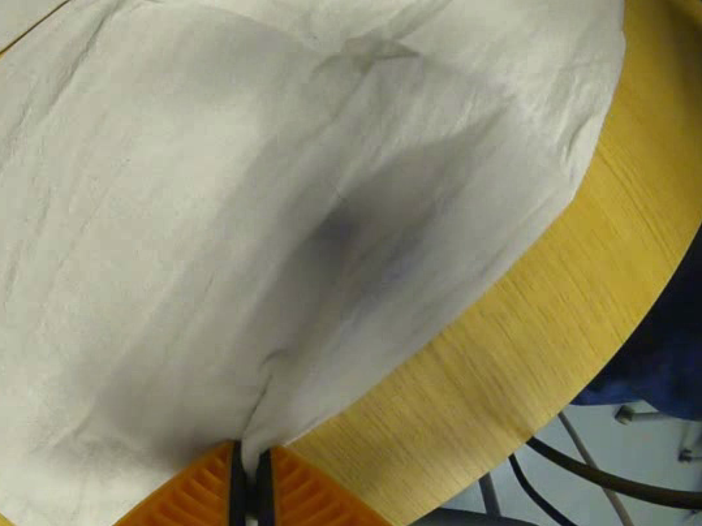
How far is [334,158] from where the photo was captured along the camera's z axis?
5.43 inches

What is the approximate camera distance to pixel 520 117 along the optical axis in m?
0.15

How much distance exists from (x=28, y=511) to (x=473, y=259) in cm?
22.2

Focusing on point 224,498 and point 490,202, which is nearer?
point 224,498

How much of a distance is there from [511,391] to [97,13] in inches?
9.89

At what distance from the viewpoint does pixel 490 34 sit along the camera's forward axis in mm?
151

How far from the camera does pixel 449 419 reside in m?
0.14

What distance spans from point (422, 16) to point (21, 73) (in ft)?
0.58

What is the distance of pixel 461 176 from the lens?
0.14 meters

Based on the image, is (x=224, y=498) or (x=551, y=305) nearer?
(x=224, y=498)

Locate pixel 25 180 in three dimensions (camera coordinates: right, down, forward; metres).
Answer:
(-0.121, -0.039, 0.120)

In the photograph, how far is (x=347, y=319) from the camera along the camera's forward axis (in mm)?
137

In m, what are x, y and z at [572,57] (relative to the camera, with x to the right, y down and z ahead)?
(0.112, -0.108, 0.155)

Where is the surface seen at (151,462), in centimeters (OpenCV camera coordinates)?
(-7.0, 8.5, 12.4)

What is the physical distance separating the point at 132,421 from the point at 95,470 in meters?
0.03

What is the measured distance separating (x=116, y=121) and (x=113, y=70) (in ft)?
0.09

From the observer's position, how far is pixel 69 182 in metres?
0.12

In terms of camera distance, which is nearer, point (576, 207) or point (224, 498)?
point (224, 498)

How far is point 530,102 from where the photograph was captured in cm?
14.9

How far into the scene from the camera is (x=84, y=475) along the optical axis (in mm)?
118

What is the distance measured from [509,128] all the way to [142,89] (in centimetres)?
14.0
